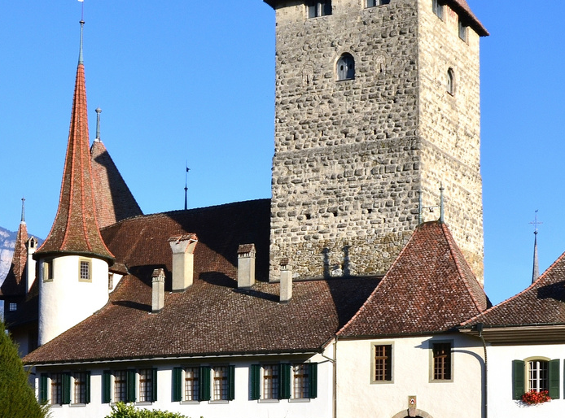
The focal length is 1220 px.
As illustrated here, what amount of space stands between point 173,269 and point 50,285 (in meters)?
4.61

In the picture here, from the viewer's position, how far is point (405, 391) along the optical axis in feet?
119

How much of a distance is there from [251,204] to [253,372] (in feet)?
39.5

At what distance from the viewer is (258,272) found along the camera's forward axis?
4609cm

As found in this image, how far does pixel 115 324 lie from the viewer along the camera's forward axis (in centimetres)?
4356

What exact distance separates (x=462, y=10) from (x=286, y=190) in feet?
32.7

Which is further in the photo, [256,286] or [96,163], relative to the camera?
[96,163]

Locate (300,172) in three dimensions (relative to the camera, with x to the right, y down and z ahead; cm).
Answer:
(70, -137, 4608)

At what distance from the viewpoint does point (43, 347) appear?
43.5m

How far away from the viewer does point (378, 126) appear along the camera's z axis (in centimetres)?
4459

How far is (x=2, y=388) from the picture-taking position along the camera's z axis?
83.1 ft

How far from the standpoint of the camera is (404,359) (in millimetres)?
36433

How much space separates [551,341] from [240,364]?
1041 centimetres

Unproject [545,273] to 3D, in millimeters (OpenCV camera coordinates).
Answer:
(7680, 1892, 35451)

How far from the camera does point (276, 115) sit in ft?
154

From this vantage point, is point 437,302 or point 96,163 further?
point 96,163

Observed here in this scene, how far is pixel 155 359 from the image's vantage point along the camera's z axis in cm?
4034

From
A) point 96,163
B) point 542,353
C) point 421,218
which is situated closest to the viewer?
point 542,353

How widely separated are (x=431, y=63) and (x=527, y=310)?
1340 cm

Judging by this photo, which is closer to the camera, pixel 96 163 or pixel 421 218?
pixel 421 218

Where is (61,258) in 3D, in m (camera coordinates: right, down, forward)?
(-8.17, 1.82, 45.15)

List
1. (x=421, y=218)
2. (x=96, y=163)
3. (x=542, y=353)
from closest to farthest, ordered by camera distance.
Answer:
(x=542, y=353) → (x=421, y=218) → (x=96, y=163)

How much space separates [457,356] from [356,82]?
13.7m
